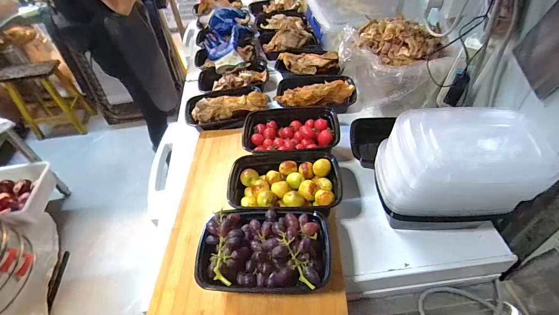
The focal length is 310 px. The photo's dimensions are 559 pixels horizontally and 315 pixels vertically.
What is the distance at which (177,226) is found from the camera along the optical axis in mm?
610

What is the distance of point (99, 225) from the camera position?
1.795 meters

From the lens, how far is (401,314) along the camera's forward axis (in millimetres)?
575

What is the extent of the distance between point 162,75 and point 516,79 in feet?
4.761

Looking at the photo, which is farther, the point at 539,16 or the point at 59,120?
the point at 59,120

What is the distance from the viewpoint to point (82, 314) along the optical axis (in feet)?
4.692

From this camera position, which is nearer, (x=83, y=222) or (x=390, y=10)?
(x=390, y=10)

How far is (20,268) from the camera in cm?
130.5

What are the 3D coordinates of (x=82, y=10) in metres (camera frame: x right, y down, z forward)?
(-0.768, -0.572, 1.202)

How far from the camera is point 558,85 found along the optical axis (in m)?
0.482

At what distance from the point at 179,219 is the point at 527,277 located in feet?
2.216

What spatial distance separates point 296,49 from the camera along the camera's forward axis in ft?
3.542

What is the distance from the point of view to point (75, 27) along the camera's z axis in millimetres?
1251

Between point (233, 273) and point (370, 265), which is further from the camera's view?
point (370, 265)

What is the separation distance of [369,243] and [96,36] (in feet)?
4.425

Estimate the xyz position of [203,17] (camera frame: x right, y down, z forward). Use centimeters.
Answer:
(-30.4, -56.1, 123.9)

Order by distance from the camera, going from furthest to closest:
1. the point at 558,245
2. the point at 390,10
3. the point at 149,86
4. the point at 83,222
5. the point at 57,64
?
the point at 57,64 > the point at 83,222 > the point at 149,86 > the point at 390,10 > the point at 558,245

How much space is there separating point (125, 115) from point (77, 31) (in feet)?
4.260

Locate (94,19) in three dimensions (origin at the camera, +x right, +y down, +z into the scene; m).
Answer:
(-0.740, -0.552, 1.237)

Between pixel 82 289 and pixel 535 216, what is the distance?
1.840 meters

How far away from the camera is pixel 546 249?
0.543 metres

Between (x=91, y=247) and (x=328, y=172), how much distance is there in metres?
1.648

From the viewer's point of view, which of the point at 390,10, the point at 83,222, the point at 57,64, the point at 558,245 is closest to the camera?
the point at 558,245
